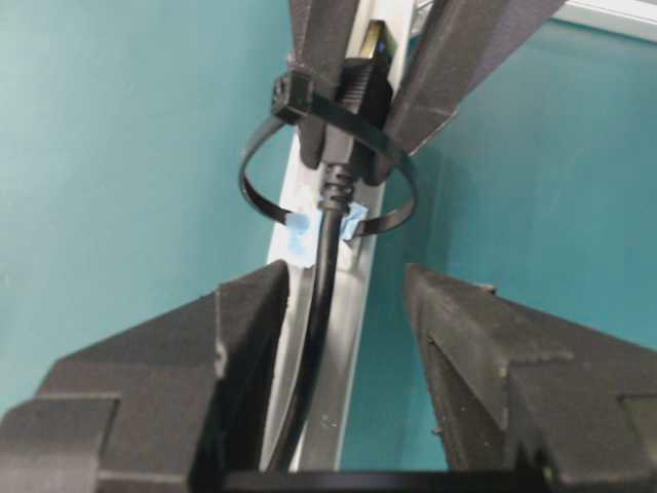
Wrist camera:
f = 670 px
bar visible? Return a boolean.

True

